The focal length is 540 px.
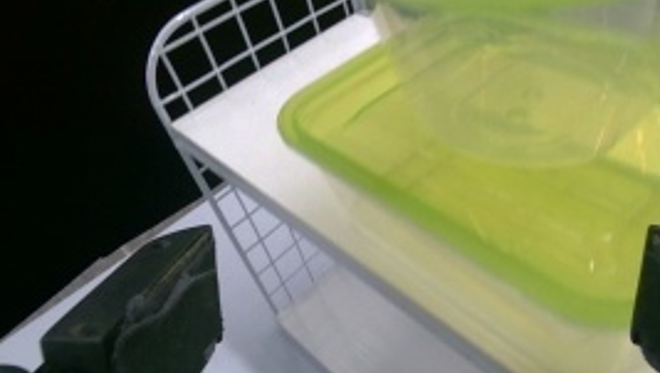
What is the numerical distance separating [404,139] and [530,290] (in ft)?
0.249

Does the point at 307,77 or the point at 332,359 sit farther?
the point at 332,359

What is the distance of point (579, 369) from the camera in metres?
0.147

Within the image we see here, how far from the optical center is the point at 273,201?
0.809 ft

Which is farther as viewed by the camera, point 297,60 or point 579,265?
point 297,60

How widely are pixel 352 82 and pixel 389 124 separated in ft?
0.100

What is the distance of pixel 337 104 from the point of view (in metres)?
0.202

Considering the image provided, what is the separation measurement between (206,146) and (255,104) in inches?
1.56

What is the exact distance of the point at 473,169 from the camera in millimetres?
162

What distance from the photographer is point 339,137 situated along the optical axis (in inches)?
7.40

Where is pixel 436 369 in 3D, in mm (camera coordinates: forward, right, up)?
(360, 74, -127)

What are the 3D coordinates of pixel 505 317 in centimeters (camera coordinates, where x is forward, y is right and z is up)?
(16.6, 5.6, -4.2)

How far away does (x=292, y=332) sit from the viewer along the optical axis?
419mm

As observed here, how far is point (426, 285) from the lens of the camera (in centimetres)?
18.5

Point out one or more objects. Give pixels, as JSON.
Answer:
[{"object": "square green-lidded container", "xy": [587, 193]}, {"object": "wire rack", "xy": [228, 50]}]

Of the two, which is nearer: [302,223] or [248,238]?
[302,223]

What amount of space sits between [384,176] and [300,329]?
0.279 metres

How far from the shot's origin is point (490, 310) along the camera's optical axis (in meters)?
0.170
